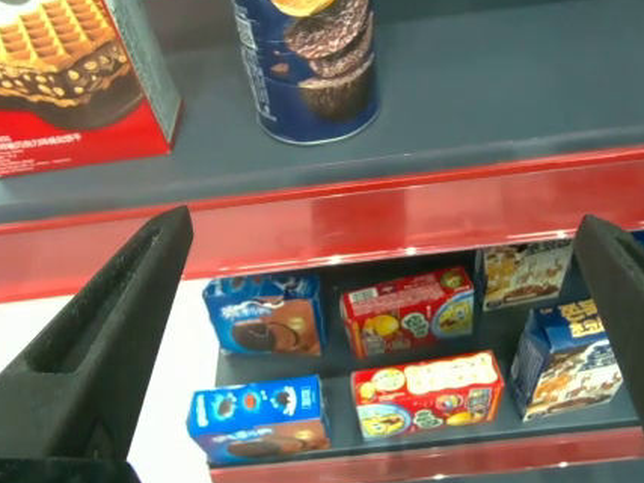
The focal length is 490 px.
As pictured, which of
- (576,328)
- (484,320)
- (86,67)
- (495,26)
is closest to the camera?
(86,67)

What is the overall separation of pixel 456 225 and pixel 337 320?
1.180 feet

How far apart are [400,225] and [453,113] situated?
5.9 cm

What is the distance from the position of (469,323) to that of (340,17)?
399 mm

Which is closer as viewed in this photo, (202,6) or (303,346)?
(202,6)

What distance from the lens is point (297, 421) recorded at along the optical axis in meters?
0.425

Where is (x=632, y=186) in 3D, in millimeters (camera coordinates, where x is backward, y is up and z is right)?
(-206, 24, 134)

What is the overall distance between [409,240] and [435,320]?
0.306m

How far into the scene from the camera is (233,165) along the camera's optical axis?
8.81 inches

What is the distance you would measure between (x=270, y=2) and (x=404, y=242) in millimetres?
110

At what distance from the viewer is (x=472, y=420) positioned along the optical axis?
45.6 centimetres

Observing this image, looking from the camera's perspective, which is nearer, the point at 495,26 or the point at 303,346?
the point at 495,26

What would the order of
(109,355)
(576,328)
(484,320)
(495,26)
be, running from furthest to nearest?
(484,320) > (576,328) > (495,26) > (109,355)

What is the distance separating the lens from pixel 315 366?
54.1 centimetres

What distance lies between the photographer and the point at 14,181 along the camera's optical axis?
235 mm

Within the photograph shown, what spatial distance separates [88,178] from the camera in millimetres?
231

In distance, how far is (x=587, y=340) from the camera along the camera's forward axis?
14.73 inches

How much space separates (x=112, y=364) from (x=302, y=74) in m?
0.146

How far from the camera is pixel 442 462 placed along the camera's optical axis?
46.7 centimetres

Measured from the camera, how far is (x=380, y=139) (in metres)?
0.222

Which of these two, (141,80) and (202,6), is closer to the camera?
(141,80)

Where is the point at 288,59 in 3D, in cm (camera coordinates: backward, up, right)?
(-19.4, 7.0, -1.3)

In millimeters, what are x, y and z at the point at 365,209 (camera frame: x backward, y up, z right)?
(-212, 14, 19)
